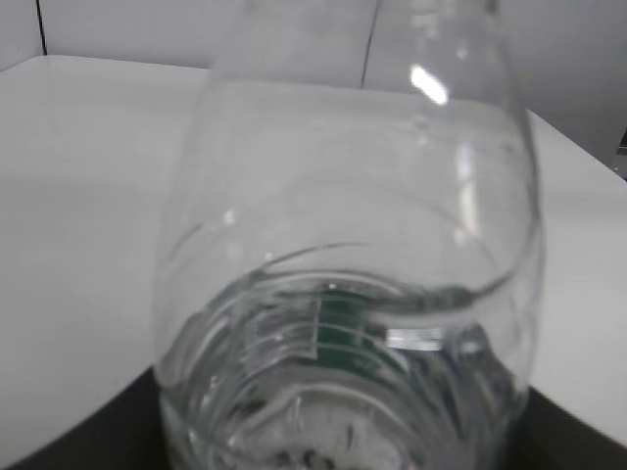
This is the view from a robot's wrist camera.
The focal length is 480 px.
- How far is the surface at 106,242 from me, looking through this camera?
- About 28.1 cm
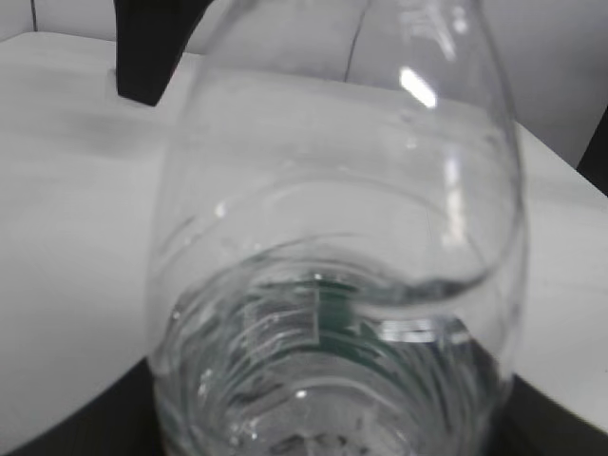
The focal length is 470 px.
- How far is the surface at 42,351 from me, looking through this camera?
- About 19.7 cm
